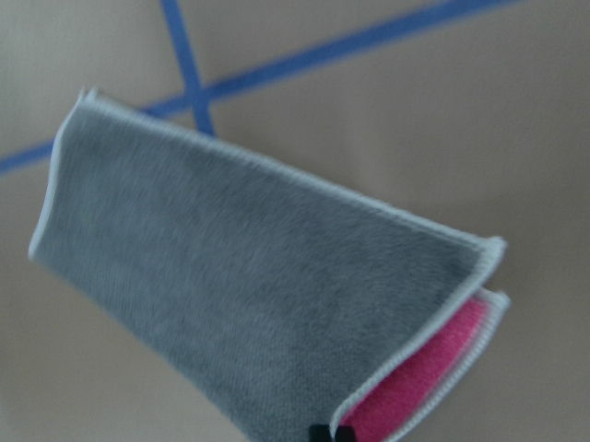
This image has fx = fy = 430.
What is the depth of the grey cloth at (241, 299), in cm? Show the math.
Actual size ≈ 13.7 cm
Opposite edges: (207, 394), (289, 168)
Apparent size = √((289 − 207)² + (394 − 168)²) = 240 px
Distance from the camera = focal length × actual size / apparent size = 430 × 13.7 / 240 = 24.5 cm
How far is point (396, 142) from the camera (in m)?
0.198
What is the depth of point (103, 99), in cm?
24.7
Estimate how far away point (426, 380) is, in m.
0.198
